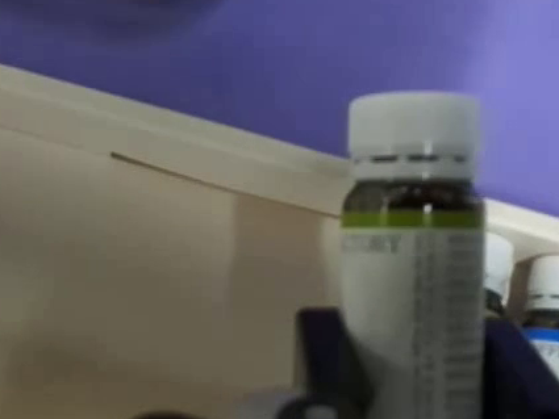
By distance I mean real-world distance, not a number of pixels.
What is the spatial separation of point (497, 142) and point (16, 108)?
12.7cm

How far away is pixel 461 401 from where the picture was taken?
0.516 ft

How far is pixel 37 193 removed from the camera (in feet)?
0.821

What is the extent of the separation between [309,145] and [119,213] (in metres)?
0.054

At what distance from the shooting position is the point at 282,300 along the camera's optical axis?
0.248 meters

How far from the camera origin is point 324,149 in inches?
10.26

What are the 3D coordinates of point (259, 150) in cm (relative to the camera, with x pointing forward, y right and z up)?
(23.6, -0.5, 1.4)

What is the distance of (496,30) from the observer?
274 millimetres

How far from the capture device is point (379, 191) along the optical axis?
16.3 centimetres

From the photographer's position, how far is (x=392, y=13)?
27.3cm

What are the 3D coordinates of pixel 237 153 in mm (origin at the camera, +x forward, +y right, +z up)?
(236, -10, 14)

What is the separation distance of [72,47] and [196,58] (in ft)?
0.110

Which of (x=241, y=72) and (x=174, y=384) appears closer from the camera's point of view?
(x=174, y=384)

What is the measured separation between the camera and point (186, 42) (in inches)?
10.46

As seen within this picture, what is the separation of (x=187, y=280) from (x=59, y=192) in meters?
0.041

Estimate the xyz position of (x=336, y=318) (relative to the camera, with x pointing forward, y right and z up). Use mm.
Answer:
(162, 9, -18)

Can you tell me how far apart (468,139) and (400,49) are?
110mm

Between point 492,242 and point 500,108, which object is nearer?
point 492,242

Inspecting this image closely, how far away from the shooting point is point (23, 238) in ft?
0.809

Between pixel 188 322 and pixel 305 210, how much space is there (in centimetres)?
4.3
